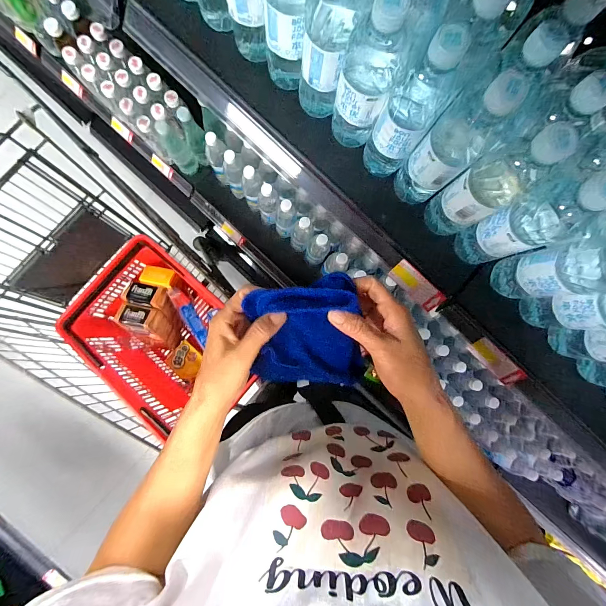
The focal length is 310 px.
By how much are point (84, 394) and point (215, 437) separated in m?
0.555

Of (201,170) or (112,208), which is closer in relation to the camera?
(112,208)

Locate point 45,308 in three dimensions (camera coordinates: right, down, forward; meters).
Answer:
(-0.689, 0.014, 0.830)

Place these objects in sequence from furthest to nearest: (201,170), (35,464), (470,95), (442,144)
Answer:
(35,464), (201,170), (442,144), (470,95)

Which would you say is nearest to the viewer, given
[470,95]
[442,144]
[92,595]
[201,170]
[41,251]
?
[92,595]

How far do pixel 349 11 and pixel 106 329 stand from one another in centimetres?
94.6

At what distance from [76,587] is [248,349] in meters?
0.250

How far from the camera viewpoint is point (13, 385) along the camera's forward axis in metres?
1.467

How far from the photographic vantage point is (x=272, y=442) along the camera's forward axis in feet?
1.290

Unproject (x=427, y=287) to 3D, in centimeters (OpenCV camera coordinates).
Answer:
(19.9, -2.4, 49.3)

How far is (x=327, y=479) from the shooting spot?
1.055ft

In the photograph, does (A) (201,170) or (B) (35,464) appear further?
(B) (35,464)

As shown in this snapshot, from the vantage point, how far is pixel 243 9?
1.308 ft

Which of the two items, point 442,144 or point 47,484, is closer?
point 442,144

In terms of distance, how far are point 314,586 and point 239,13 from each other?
612mm

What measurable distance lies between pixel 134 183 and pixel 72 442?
1.455m

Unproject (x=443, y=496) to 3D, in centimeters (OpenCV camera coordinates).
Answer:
(13.9, 19.2, 30.8)

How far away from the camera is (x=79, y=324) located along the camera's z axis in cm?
85.7

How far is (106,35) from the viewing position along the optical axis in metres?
0.857

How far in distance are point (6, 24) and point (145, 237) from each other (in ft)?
3.192

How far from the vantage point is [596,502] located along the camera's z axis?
0.863m

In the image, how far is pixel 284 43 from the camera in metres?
0.398

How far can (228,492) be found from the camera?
1.037 feet
